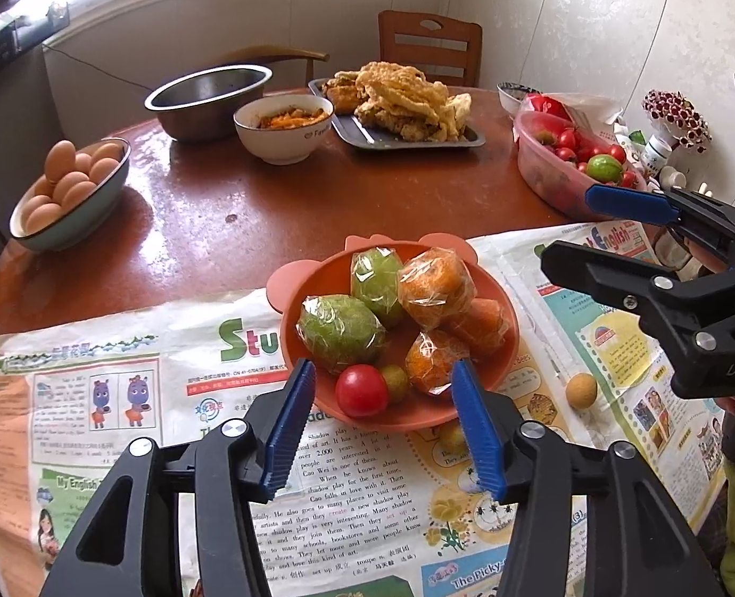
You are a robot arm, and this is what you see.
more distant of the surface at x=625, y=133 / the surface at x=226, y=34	the surface at x=226, y=34
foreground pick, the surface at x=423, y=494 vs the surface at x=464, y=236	the surface at x=423, y=494
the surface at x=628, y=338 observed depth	23.8cm
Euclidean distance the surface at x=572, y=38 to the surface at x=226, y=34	106.7cm
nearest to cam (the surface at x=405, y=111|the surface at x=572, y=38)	the surface at x=405, y=111
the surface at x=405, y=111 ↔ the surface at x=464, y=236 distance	20.6cm
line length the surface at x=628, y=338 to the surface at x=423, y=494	24.0cm
